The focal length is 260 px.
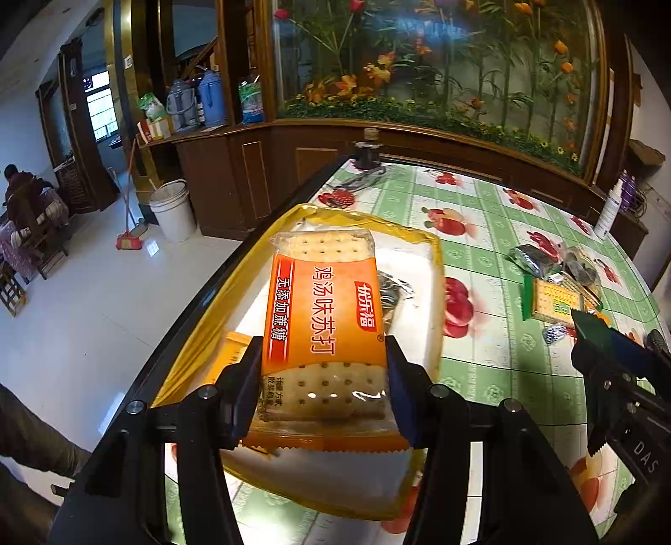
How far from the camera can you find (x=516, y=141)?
87.9 cm

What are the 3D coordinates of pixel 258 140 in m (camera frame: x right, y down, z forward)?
(-0.346, -0.723, 1.230)

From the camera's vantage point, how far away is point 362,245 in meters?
0.14

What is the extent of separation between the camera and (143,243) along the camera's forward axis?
5.584ft

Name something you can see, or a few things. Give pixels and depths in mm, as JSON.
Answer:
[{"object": "yellow-rimmed white tray", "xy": [424, 239], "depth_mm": 294}, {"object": "orange cracker pack", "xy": [325, 318], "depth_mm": 113}]

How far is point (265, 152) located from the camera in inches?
50.85

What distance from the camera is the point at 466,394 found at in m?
0.18

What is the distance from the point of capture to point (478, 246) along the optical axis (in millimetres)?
332

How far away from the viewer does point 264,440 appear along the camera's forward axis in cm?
8.5

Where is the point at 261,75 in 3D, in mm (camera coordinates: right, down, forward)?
(-315, -1024, 1011)

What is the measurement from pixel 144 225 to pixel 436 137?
7.467 feet

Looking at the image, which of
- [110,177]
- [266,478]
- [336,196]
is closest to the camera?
[266,478]

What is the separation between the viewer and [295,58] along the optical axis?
0.98 metres

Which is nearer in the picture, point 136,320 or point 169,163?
point 136,320

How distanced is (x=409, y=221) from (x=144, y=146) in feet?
6.08

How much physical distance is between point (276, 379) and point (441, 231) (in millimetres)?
348

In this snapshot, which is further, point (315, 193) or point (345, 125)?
point (345, 125)

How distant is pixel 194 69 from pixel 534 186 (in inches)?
87.20
